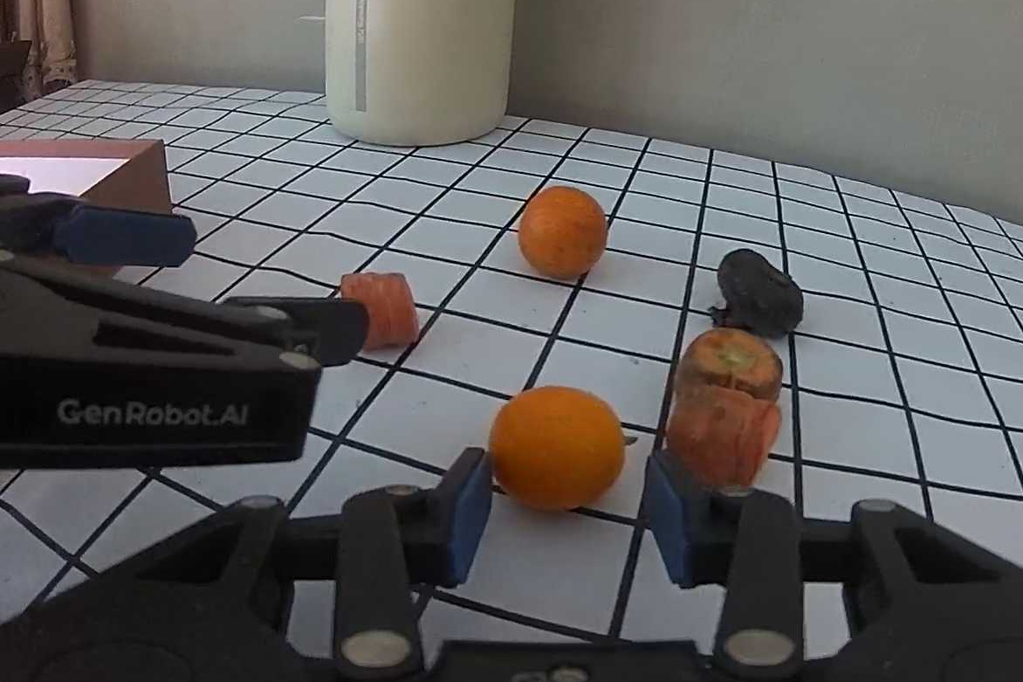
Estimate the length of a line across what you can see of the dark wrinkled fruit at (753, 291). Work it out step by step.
Physical size ≈ 3.6 cm
Opposite edges: (718, 283), (803, 304)
Apparent size = √((803 − 718)² + (304 − 283)²) = 88 px
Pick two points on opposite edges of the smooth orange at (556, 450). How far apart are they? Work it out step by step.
Physical size ≈ 3.3 cm
Opposite edges: (556, 387), (556, 509)
Apparent size = 509 − 387 = 122 px
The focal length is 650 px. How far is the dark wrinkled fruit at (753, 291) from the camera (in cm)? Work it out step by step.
Distance from the camera = focal length × physical size / apparent size = 650 × 3.6 / 88 = 26.6 cm
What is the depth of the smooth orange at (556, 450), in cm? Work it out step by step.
Distance from the camera = focal length × physical size / apparent size = 650 × 3.3 / 122 = 17.6 cm
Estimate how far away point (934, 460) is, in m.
0.205
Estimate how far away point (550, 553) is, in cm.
16.4
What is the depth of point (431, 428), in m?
0.201
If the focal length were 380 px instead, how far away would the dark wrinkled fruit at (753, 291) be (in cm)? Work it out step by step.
Distance from the camera = focal length × physical size / apparent size = 380 × 3.6 / 88 = 15.5 cm
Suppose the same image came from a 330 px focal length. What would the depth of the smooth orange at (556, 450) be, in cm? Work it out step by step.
Distance from the camera = focal length × physical size / apparent size = 330 × 3.3 / 122 = 8.9 cm
